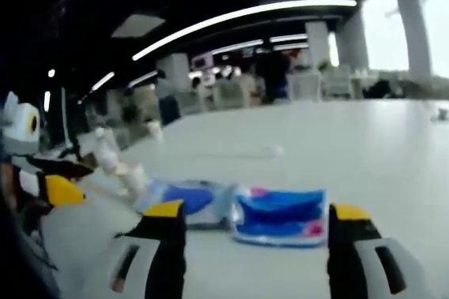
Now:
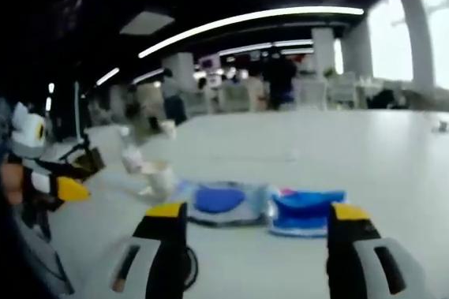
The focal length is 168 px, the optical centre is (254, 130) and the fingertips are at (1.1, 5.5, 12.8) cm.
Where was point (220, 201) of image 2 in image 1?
[189, 202]
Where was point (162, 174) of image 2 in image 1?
[134, 175]
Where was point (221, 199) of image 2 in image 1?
[190, 200]
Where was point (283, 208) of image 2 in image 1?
[249, 212]
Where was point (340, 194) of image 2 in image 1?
[320, 194]
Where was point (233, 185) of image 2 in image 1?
[205, 185]
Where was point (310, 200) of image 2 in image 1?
[285, 202]
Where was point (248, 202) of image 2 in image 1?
[215, 203]
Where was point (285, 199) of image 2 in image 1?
[253, 201]
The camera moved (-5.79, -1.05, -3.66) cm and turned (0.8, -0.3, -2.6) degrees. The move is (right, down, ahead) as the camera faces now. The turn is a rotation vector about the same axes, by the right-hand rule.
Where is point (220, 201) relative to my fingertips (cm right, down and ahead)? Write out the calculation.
In image 1: (189, 202)
Lens distortion: too large to triangulate
Estimated depth ≈ 30.2 cm
Right of the camera ≈ -6.7 cm
Down from the camera ≈ 13.8 cm
From the fingertips = (right, down, depth) − fingertips = (-6.7, 13.8, 30.2) − (1.1, 5.5, 12.8) = (-7.8, 8.3, 17.4) cm
Would the fingertips close on that exact spot? no
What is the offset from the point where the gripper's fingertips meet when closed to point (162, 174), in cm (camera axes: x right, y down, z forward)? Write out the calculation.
In image 1: (134, 175)
Lens distortion: too large to triangulate
Estimated depth ≈ 30.2 cm
Right of the camera ≈ -19.1 cm
Down from the camera ≈ 9.1 cm
From the fingertips = (right, down, depth) − fingertips = (-19.1, 9.1, 30.2) − (1.1, 5.5, 12.8) = (-20.2, 3.6, 17.4) cm
Would the fingertips close on that exact spot? no
